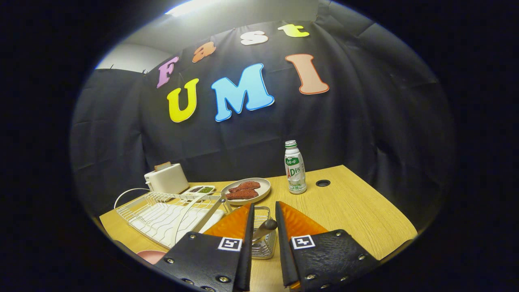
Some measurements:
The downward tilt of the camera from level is 5 degrees.
